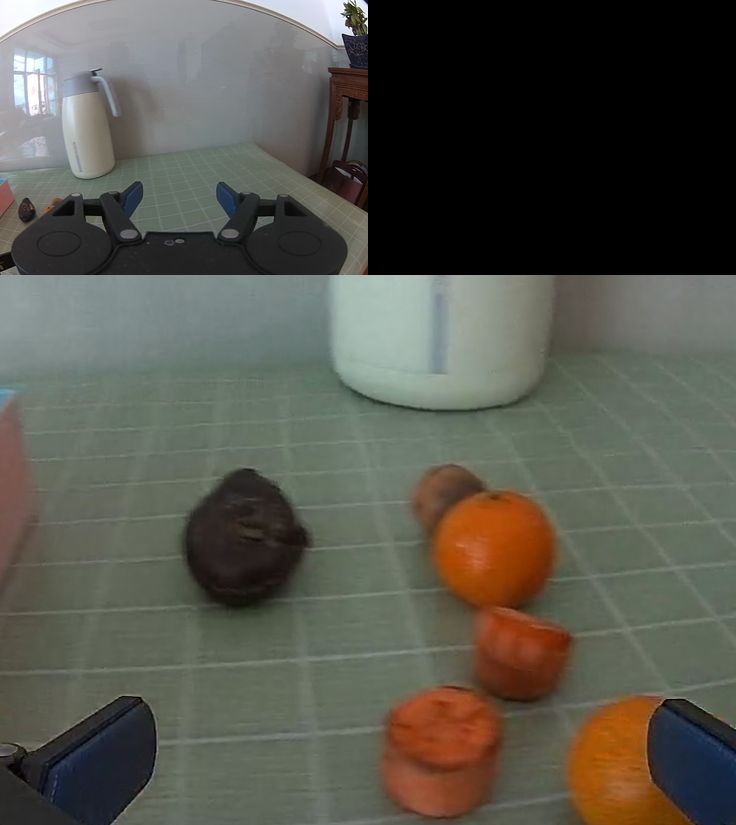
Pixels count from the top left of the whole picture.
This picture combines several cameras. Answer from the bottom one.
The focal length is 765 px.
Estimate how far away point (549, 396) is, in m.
0.45
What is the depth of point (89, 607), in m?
0.26
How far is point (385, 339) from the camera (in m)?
0.40
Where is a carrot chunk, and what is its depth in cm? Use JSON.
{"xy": [443, 763], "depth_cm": 17.4}
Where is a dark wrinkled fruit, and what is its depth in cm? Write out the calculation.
Pixel: (244, 537)
Endpoints: (198, 589), (289, 498)
Apparent size = sqrt((289 - 198)**2 + (589 - 498)**2) = 129 px
Real size ~ 4.5 cm
Depth = focal length * real size / apparent size = 765 * 4.5 / 129 = 26.7 cm
